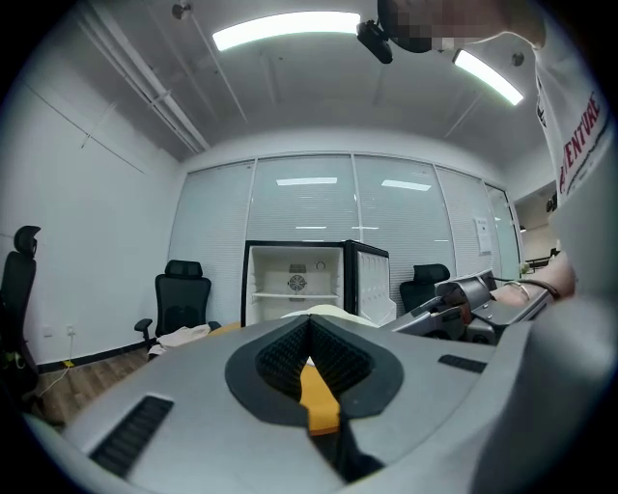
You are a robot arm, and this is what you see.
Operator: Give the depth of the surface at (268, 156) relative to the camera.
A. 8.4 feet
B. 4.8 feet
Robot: B
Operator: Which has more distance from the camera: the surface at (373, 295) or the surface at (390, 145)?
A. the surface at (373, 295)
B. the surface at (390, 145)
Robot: B
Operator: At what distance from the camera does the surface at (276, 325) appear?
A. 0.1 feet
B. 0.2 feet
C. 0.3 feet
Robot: C
